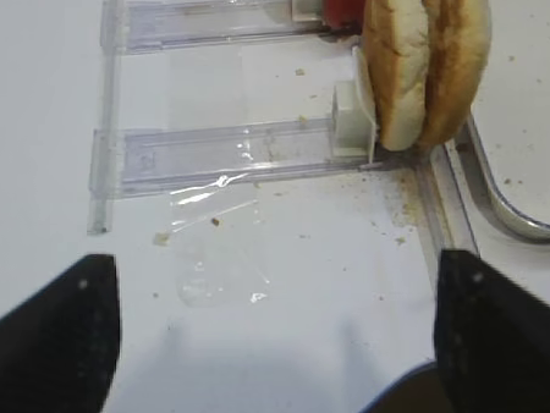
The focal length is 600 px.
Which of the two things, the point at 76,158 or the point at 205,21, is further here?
the point at 205,21

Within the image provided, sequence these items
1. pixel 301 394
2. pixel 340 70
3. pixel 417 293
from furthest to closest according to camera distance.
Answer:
1. pixel 340 70
2. pixel 417 293
3. pixel 301 394

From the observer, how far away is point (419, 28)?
0.255 meters

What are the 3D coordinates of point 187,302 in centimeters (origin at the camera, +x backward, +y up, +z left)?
(-28.7, -4.5, 4.1)

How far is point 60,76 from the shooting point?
35.3 centimetres

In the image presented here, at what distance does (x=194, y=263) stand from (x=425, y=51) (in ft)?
0.481

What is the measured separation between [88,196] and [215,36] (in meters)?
0.129

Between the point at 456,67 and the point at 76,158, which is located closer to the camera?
the point at 456,67

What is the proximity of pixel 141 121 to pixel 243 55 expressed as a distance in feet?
0.248

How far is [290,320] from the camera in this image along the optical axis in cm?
28.2

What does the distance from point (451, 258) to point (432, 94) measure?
166 mm

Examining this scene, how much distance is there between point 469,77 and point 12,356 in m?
0.213

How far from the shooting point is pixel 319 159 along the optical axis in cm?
32.3

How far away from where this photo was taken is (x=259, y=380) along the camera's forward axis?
27.0cm

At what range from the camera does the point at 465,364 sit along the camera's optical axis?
108mm

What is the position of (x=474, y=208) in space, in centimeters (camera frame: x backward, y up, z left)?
(-30.8, -0.1, -10.2)

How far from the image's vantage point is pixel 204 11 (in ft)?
1.239

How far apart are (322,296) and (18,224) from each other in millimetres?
157

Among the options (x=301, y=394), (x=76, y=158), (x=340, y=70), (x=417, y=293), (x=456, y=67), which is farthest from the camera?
(x=340, y=70)

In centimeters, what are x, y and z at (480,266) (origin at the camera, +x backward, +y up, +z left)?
(-10.9, -1.1, -3.7)

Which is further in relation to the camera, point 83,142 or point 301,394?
point 83,142

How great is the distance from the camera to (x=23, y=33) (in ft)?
1.214

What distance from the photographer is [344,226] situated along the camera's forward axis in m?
0.304
